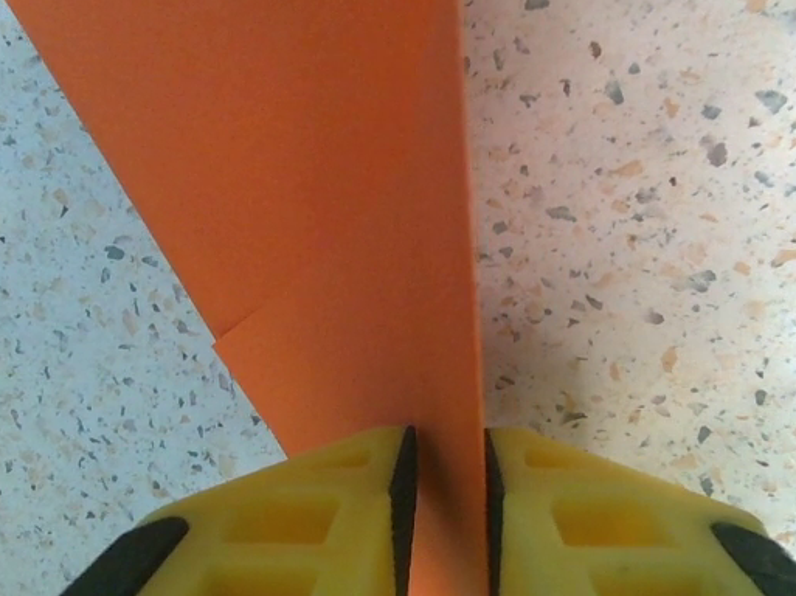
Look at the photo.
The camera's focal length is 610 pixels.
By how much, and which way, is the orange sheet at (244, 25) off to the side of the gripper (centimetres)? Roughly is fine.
4 cm to the left
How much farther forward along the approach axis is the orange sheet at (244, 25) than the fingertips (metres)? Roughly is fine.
0.04 m
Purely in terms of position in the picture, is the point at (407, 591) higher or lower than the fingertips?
lower
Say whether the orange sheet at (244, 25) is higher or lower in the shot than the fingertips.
higher
